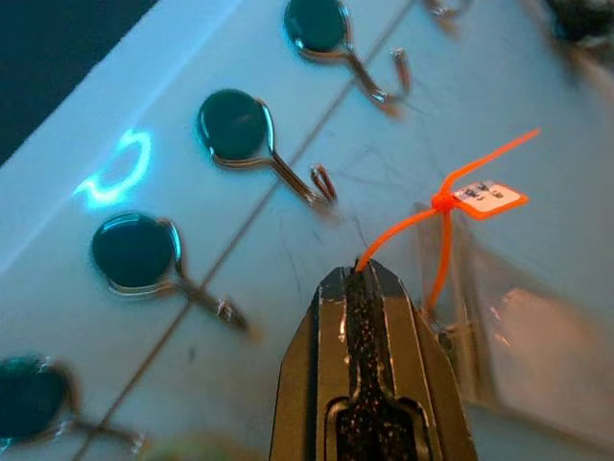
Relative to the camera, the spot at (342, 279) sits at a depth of nine centimetres.
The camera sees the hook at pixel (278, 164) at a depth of eleven centimetres.
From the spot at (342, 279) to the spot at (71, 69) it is nine centimetres.
